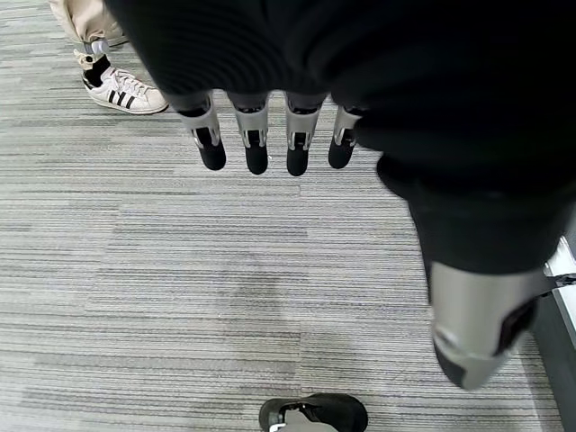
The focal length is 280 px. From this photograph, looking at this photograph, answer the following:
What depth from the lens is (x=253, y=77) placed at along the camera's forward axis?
66mm

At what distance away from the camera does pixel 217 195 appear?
0.731m

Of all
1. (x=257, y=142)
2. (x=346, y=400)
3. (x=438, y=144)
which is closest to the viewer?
(x=438, y=144)

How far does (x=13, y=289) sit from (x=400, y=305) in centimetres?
83.6

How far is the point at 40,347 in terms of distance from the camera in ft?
1.793

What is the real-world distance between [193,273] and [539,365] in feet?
2.358

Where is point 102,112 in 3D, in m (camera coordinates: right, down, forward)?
(-0.612, -0.383, 0.891)

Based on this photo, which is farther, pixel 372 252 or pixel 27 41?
pixel 27 41

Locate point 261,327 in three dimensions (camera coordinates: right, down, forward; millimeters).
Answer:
(-69, 191, 570)

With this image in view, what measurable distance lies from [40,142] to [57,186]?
20.8 centimetres

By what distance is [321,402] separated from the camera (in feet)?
1.649

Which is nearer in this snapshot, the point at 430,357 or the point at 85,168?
the point at 430,357

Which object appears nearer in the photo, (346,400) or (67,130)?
(346,400)

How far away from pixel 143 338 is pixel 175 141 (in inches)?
21.71

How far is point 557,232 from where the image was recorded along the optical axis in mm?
69

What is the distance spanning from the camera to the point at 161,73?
0.067 metres

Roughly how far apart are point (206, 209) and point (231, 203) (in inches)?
2.51

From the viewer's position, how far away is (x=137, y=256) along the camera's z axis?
64.4cm

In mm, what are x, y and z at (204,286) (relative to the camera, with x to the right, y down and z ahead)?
(-196, 117, 609)

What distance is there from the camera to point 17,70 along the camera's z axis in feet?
3.314

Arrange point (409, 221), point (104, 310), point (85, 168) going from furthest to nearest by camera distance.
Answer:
point (85, 168), point (409, 221), point (104, 310)

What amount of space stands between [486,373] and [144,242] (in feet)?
2.339

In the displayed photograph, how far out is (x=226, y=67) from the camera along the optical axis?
0.062 m
